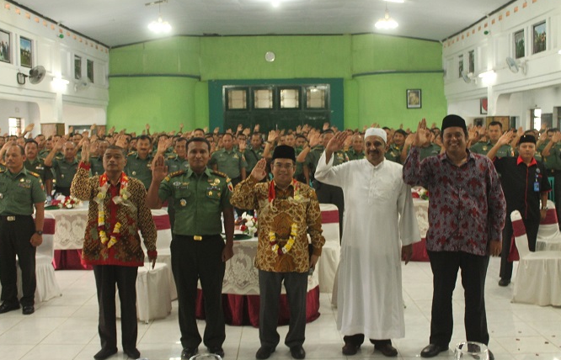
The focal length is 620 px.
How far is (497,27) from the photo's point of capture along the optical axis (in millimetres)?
16302

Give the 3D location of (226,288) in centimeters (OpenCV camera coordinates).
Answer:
(-49, 98, 559)

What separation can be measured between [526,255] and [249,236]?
2.76 metres

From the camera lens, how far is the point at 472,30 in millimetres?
18535

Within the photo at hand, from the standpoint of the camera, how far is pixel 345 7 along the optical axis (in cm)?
1801

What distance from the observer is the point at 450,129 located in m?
4.42

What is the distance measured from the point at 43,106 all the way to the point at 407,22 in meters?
11.0

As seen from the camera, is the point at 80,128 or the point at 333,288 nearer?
the point at 333,288

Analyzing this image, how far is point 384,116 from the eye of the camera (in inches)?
870

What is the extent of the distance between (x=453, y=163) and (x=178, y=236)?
82.4 inches

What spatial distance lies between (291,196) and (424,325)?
6.23 feet

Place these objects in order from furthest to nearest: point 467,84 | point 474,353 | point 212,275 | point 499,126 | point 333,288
point 467,84, point 499,126, point 333,288, point 212,275, point 474,353

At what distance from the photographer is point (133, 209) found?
470 cm

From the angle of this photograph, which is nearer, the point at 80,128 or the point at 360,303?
the point at 360,303

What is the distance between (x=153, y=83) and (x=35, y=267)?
1621 centimetres

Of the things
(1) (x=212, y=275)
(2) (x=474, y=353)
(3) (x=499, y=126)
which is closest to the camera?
(2) (x=474, y=353)

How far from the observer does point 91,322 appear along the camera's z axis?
5.85 m

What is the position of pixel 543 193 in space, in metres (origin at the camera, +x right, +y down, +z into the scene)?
(2.86, 0.15, 6.73)

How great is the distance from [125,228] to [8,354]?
150cm

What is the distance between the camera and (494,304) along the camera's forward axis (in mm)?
6201

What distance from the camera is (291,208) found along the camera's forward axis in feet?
15.3

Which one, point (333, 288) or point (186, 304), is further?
point (333, 288)

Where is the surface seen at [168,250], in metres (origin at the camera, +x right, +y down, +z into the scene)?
(-1.16, 0.73, 6.47)
